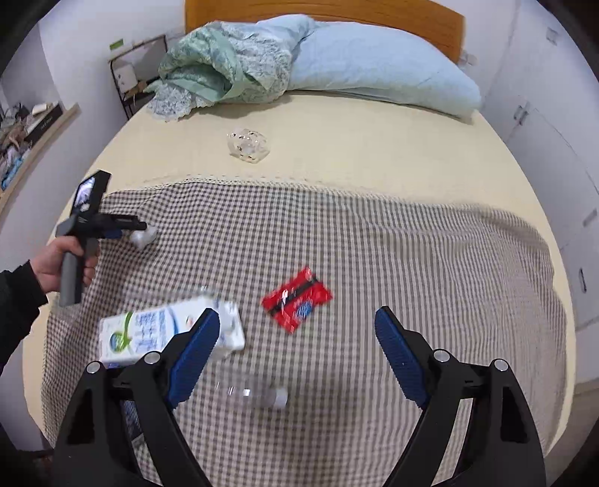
In this picture, how far from the camera is the spot at <156, 151>? A rough figure will do.
55cm.
Find the depth of the spot at <384, 368>. A rough figure will do.
30cm.
At what distance from the camera does the spot at <274, 329> appear? A rough figure will do.
33cm.
Which is closer: the spot at <406, 282>, the spot at <363, 172>?
The spot at <406, 282>.
Quick one: depth of the spot at <152, 264>? A rough figure will do.
37cm.
Compute the depth of the spot at <333, 286> in camera coordinates. A rough figure will do.
37cm.
